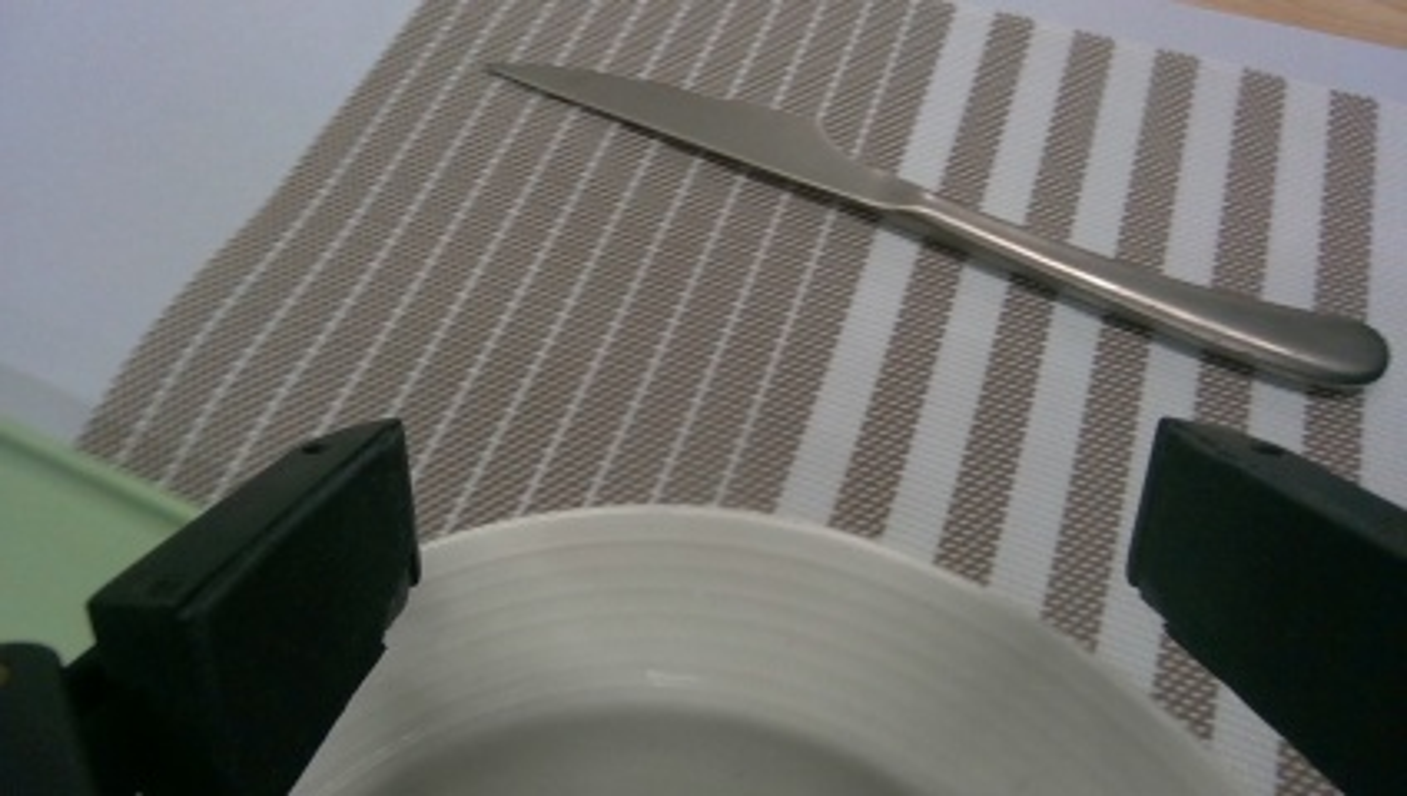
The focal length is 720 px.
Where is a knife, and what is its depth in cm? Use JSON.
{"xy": [927, 207], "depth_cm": 17.5}
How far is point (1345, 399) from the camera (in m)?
0.16
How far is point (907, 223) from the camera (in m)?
0.18
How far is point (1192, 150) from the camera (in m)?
0.19
